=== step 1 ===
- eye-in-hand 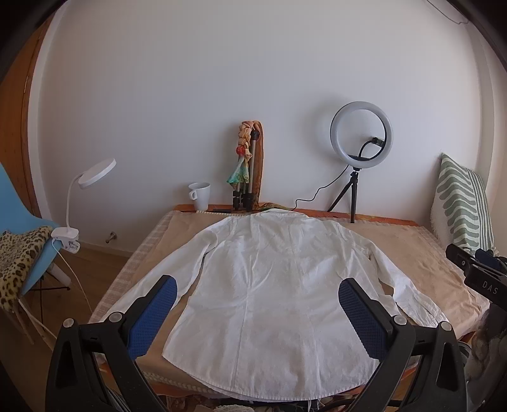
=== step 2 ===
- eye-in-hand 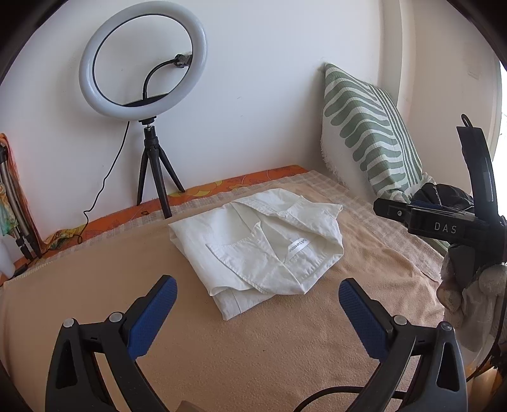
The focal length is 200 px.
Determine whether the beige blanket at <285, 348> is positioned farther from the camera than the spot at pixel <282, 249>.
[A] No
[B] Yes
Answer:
A
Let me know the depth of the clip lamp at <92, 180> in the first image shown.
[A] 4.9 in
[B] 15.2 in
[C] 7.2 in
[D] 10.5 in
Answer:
D
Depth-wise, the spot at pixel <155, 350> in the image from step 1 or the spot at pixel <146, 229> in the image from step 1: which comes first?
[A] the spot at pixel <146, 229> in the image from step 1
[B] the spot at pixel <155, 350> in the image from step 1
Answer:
B
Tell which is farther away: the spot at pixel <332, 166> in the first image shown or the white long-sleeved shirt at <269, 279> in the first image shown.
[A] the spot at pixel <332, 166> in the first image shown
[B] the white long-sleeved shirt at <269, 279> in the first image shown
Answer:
A
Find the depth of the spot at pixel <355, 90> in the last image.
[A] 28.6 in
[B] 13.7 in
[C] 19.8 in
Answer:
C
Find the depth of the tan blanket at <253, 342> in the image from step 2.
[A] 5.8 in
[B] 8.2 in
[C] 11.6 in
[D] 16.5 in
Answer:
B
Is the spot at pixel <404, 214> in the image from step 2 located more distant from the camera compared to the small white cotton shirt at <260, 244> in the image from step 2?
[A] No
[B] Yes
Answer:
A
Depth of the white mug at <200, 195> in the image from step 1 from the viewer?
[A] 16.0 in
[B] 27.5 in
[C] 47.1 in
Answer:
B
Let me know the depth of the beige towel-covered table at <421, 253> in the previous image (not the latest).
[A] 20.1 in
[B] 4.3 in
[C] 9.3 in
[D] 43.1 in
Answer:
A
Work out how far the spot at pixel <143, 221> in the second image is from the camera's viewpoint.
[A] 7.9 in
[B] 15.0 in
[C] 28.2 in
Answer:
B
